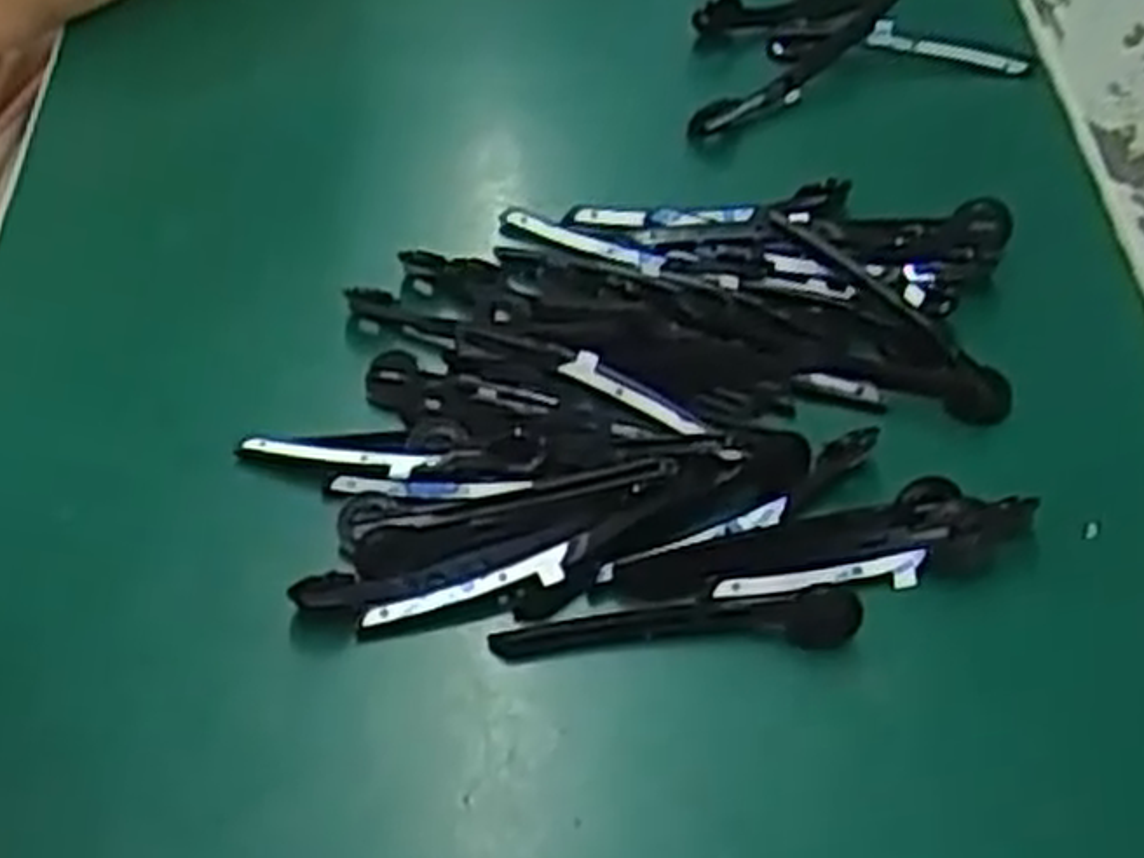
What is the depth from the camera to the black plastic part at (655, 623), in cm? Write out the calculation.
Edges: (492, 633), (864, 619)
Real size across the view ~ 7.8 cm
Size in pixels = sqrt((864 - 492)**2 + (633 - 619)**2) = 372 px
Focal length ~ 1350 px
Distance = focal length * real size / size in pixels = 1350 * 7.8 / 372 = 28.3 cm
